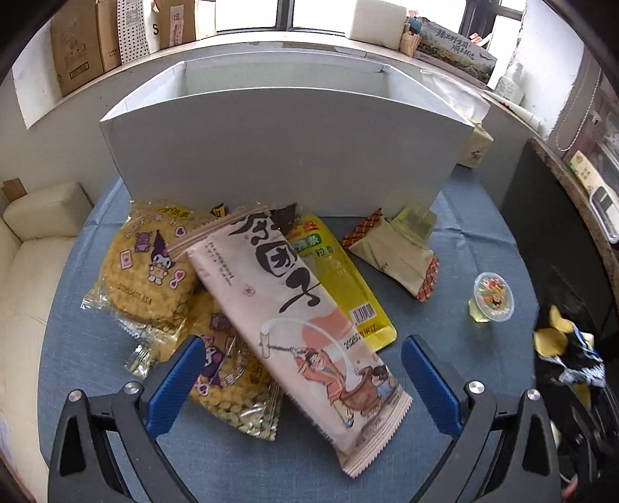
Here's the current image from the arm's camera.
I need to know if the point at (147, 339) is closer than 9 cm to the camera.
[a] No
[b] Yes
a

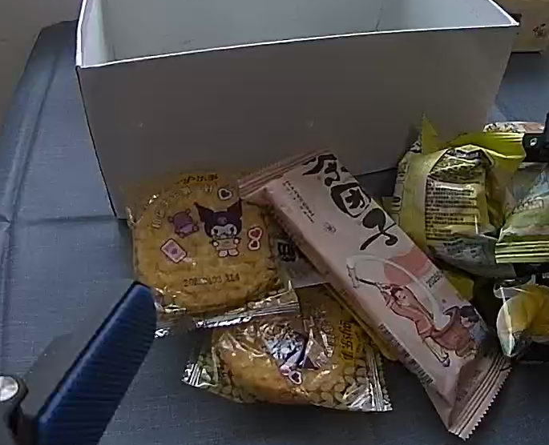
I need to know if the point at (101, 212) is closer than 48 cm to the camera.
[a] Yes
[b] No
a

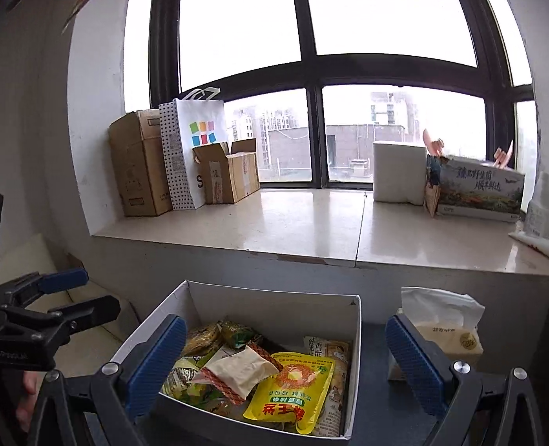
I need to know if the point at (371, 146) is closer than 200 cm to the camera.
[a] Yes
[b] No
a

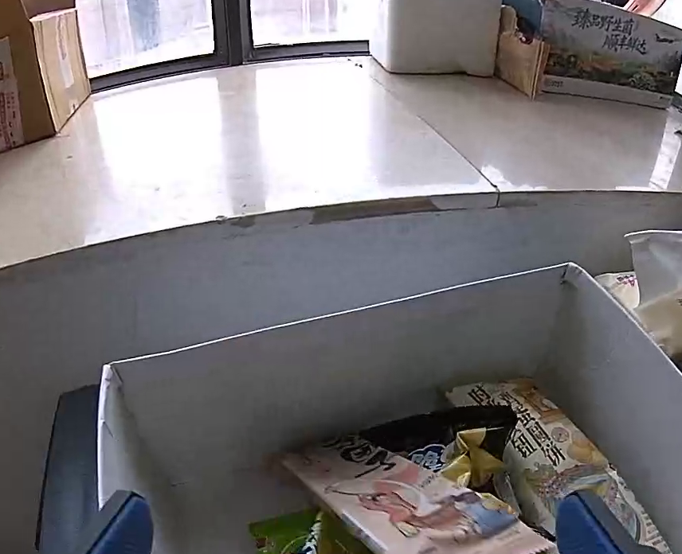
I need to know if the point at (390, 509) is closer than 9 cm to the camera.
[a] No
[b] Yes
a

